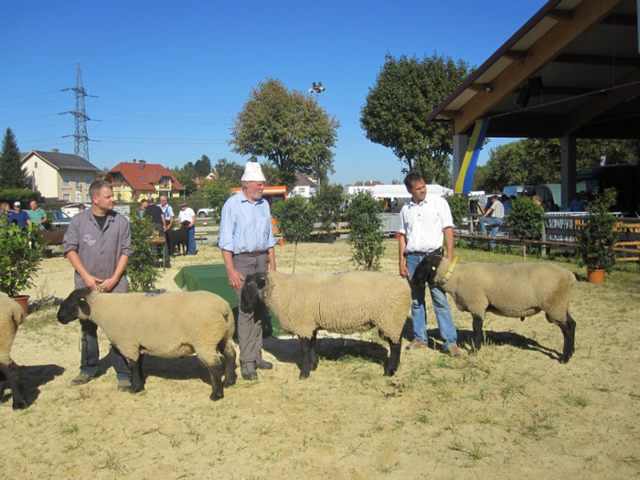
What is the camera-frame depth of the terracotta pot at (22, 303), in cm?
854.7
